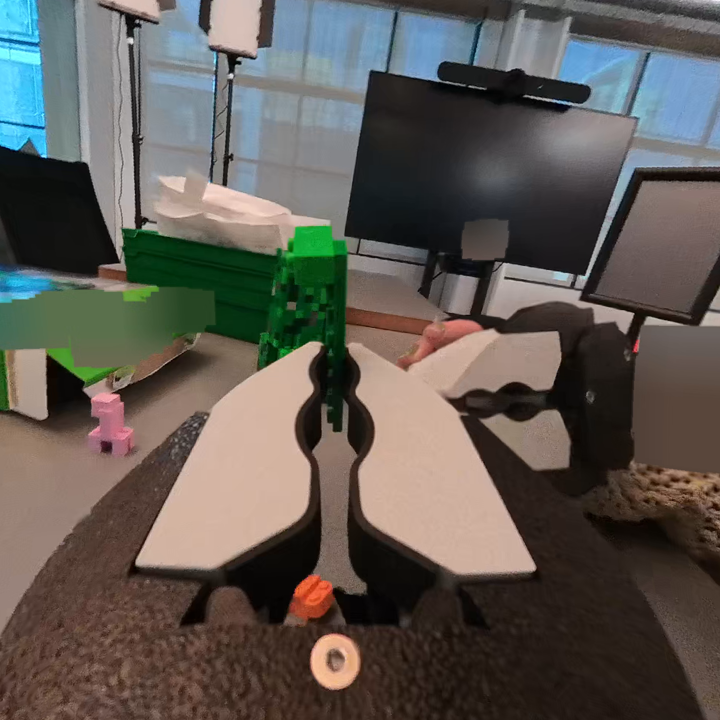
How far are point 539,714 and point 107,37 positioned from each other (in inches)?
190.86

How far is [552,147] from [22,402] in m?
3.138

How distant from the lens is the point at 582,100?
2.563 metres

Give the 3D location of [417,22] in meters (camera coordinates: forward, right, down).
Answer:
(3.685, 0.472, -2.891)

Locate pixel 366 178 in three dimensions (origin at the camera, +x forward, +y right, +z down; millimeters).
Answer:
(2705, 30, -1165)

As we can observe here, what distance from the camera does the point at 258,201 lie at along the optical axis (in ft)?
1.772

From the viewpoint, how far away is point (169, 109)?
3.792 m

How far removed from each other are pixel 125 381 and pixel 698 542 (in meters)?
0.446

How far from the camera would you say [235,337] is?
0.594 m

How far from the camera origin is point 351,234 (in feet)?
9.217

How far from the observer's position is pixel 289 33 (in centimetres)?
366.5

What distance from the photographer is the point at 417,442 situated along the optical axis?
8.8cm

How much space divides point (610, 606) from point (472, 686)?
2.7 centimetres

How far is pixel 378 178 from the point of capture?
2708 millimetres

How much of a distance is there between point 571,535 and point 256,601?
2.15 inches

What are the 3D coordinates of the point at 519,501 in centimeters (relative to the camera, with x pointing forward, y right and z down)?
(7.6, 2.9, 2.6)

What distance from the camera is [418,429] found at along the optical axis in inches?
3.61
